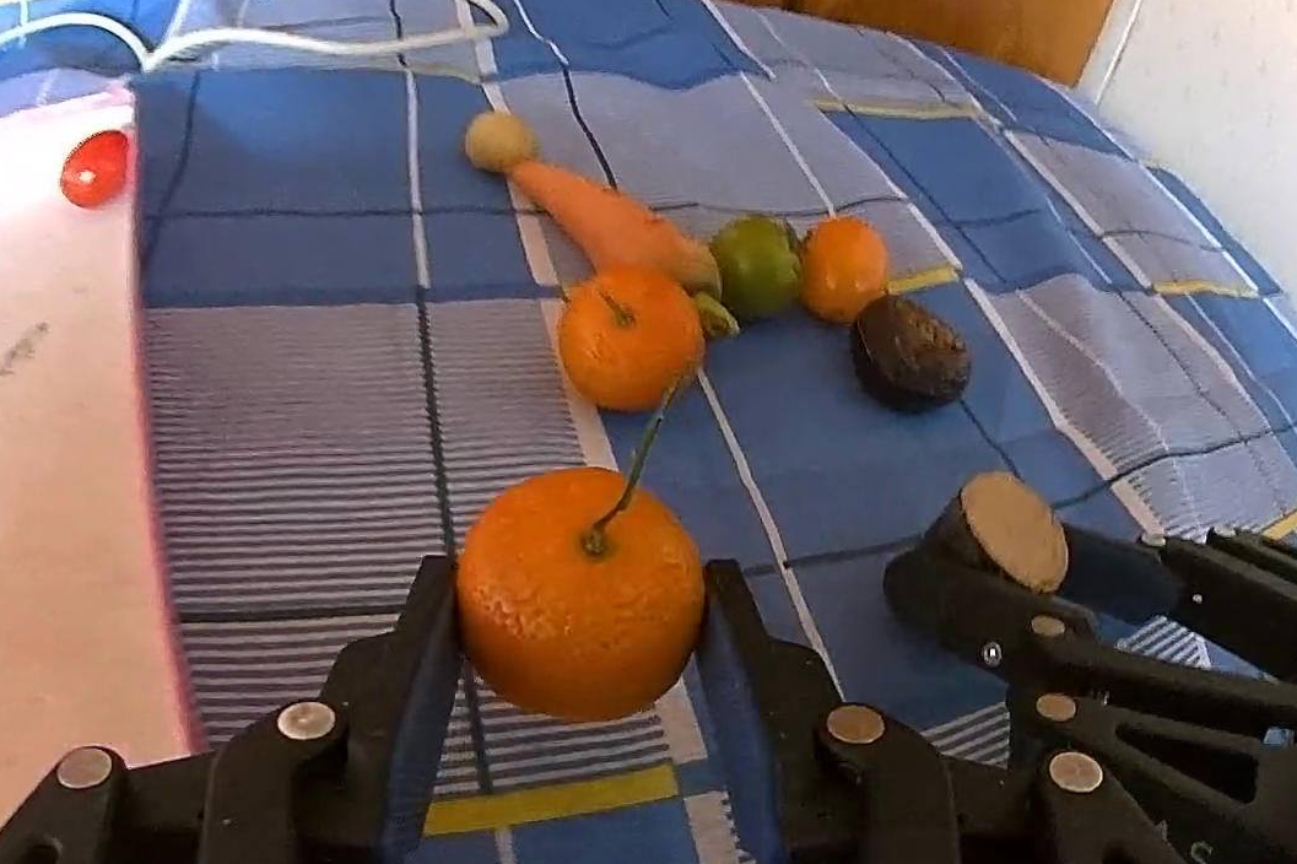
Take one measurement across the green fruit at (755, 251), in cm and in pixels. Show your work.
Real span ~ 3.3 cm
Opposite edges: (748, 216), (768, 318)
Span in the image = sqrt((768 - 748)**2 + (318 - 216)**2) = 104 px
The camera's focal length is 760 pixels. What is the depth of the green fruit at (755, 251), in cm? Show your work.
Depth = focal length * real span / span in the image = 760 * 3.3 / 104 = 24.1 cm
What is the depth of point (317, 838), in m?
0.062
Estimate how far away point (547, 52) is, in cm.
35.3
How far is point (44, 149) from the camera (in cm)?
22.9
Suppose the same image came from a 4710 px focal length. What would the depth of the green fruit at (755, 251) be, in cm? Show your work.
Depth = focal length * real span / span in the image = 4710 * 3.3 / 104 = 149.5 cm
